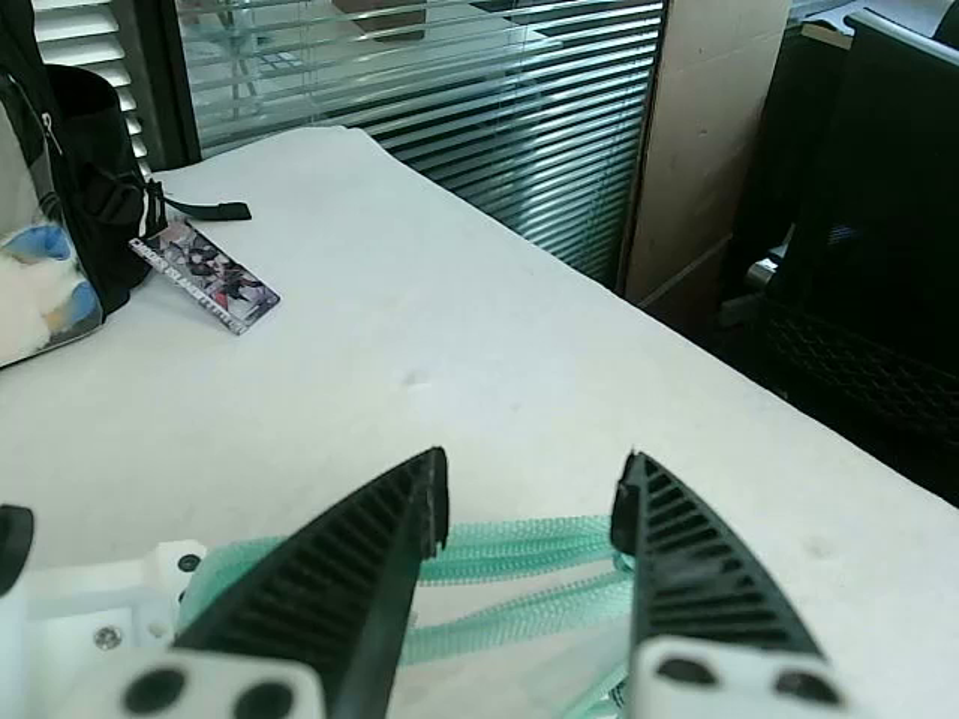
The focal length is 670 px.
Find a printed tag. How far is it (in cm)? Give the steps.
Position in the image: (204, 271)
Edge pixels: (161, 234), (259, 317)
Apparent size = sqrt((259 - 161)^2 + (317 - 234)^2) = 128 px
Actual size: about 9.1 cm
Distance from the camera = focal length * actual size / apparent size = 670 * 9.1 / 128 = 47.6 cm
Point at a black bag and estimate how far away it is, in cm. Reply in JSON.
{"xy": [75, 165], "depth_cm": 41.6}
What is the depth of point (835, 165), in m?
0.620
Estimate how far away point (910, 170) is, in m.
0.566
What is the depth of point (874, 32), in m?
0.522
